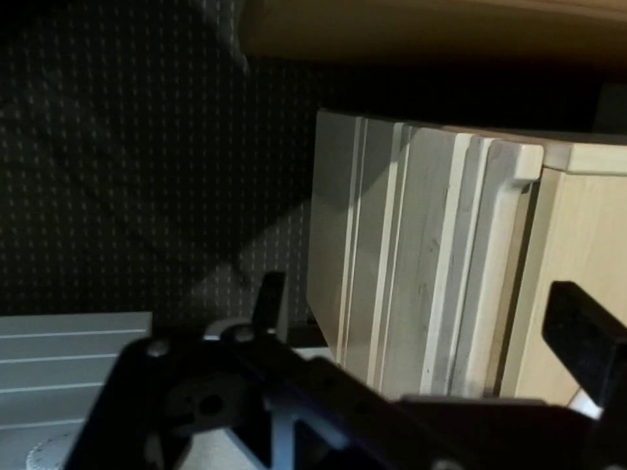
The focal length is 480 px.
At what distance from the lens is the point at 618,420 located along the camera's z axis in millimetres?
81

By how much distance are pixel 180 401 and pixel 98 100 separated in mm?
936

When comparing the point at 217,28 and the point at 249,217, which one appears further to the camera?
the point at 249,217

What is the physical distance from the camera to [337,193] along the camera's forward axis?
77.1 centimetres

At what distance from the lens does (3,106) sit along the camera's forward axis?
0.889m

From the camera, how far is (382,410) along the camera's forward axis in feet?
0.275

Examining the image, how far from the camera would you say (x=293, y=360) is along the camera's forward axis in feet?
0.334

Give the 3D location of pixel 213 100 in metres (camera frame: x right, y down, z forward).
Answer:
(-0.195, -0.265, 0.954)

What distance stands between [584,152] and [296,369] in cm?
27.7

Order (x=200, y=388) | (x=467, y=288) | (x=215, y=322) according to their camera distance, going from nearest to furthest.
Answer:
(x=200, y=388), (x=467, y=288), (x=215, y=322)

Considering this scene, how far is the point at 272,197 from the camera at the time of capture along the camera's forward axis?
3.385ft

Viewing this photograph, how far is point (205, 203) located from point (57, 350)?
0.396 m

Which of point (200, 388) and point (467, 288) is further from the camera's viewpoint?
point (467, 288)

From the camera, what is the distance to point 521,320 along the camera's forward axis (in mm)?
341

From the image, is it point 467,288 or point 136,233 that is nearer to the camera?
point 467,288

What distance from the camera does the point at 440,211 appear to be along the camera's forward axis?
42.2 cm

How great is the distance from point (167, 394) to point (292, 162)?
942 millimetres

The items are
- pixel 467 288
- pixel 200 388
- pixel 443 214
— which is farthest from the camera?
pixel 443 214

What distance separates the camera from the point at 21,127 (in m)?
0.905

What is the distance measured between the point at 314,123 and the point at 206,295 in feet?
1.454

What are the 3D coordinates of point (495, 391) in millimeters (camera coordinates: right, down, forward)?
(143, 123, 369)

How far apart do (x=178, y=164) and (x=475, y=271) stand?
0.748 meters

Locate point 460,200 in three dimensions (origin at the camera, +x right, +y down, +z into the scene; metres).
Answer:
(0.121, -0.029, 0.388)
